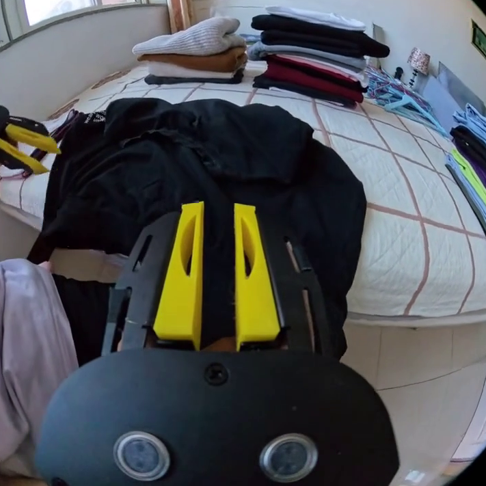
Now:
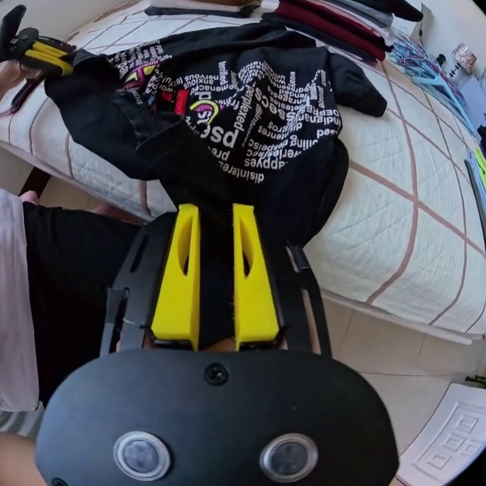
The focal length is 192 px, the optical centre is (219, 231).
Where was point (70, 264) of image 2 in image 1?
hidden
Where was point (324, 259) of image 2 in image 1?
[367, 287]
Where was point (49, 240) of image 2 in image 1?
[96, 317]
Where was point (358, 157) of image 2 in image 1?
[371, 197]
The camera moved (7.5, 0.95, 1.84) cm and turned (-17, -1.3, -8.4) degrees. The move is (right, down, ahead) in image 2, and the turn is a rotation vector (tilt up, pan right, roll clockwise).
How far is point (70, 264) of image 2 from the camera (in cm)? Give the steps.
Match in image 1: hidden, so can't triangulate
Depth ≈ 19.9 cm
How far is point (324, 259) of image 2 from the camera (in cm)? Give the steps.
Match in image 1: (367, 287)
Lens distortion: too large to triangulate
Depth ≈ 20.7 cm
